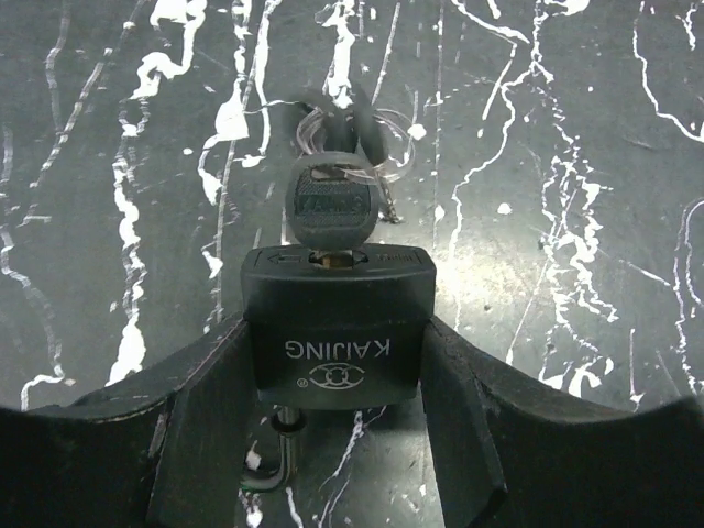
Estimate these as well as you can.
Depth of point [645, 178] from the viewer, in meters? 0.176 m.
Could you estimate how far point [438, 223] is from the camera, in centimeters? 17.8 cm.
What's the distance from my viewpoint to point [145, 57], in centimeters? 19.0 cm.
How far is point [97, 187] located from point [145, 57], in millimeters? 62 mm.
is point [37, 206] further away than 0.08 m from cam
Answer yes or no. Yes.
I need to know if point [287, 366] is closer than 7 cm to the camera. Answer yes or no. No.
